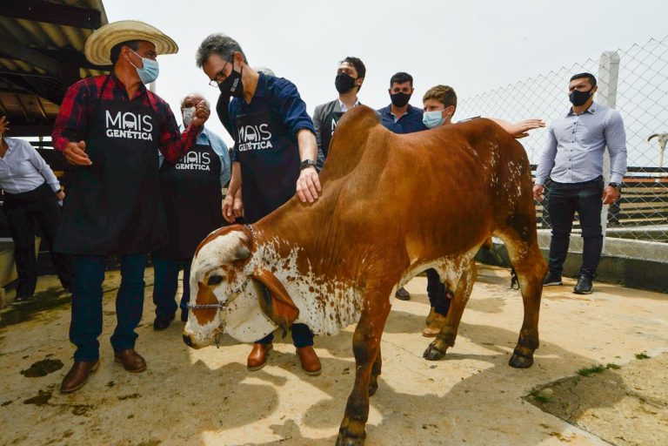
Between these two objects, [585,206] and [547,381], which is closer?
[547,381]

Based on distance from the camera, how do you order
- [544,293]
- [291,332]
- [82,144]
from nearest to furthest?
1. [82,144]
2. [291,332]
3. [544,293]

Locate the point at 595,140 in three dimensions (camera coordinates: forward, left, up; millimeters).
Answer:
(4742, -3060, 962)

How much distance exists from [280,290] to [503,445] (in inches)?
51.1

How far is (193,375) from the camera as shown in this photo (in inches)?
111

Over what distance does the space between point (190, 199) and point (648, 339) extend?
4024 millimetres

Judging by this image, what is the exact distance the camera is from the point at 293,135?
2645 mm

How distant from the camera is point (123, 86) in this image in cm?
284

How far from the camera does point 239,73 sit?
8.71 ft

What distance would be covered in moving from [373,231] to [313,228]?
1.06ft

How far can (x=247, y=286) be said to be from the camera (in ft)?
6.89

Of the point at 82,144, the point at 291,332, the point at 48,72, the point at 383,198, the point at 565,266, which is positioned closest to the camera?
the point at 383,198

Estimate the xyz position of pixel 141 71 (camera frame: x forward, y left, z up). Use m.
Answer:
(2.84, 1.35, 1.06)

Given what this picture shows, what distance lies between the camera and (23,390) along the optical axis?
2.63 meters

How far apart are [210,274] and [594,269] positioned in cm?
456

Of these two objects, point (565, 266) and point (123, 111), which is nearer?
point (123, 111)

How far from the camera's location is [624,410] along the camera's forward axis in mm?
2201

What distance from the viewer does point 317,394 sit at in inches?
98.1

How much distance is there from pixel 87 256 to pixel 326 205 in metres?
1.72

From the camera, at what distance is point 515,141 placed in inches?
120

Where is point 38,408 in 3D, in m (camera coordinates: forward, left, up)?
(2.40, 1.75, -1.10)

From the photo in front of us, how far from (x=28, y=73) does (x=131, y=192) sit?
678 cm

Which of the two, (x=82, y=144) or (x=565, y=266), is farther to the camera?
(x=565, y=266)
